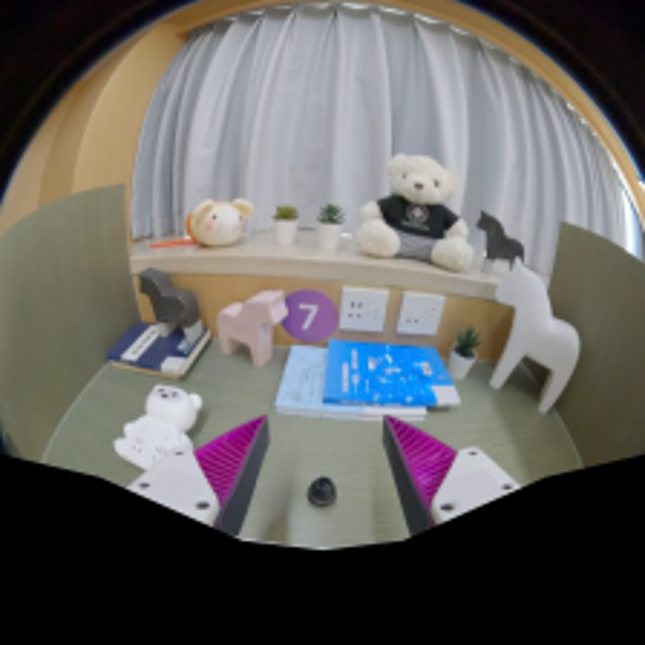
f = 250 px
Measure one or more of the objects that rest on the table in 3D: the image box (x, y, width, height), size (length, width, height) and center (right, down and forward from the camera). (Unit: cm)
1. small black round object: [308, 478, 29, 29]; [3.1, 1.8, 5.5]; [0.0, 19.5, 23.2] cm
2. light blue book: [276, 346, 150, 74]; [24.2, 16.1, 1.6]; [5.0, 10.8, 43.8] cm

